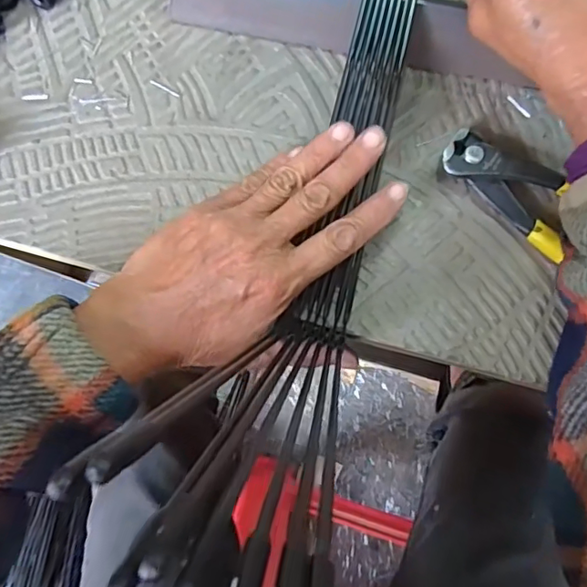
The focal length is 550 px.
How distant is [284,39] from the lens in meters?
0.319

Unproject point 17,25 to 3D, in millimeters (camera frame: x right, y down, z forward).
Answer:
(-171, -168, 326)

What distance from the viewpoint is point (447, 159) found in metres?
0.287

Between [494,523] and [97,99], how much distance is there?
422 mm

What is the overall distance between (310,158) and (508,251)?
0.387 feet

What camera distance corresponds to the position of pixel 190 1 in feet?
1.023

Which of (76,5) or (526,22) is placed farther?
(76,5)

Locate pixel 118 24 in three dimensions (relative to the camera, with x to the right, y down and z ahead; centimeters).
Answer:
(-10.9, -16.7, 32.4)

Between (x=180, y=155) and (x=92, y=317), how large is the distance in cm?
10.5

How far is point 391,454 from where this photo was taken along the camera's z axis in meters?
1.054

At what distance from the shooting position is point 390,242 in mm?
295

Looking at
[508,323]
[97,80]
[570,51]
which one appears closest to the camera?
[570,51]

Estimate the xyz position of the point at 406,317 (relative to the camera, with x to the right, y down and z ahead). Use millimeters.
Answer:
(59, 11, 287)

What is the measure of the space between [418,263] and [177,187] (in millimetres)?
140

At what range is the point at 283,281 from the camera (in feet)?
0.872

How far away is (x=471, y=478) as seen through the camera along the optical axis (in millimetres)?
469

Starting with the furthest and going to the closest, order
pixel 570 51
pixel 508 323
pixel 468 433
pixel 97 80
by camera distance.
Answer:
pixel 468 433 > pixel 97 80 > pixel 508 323 > pixel 570 51

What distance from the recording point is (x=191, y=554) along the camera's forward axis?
0.480 m

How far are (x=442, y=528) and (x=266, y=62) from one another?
15.32 inches

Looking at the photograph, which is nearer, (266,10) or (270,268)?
(270,268)

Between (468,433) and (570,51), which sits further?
(468,433)

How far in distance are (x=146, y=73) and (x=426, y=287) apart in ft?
0.675

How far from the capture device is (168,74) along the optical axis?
0.317 m
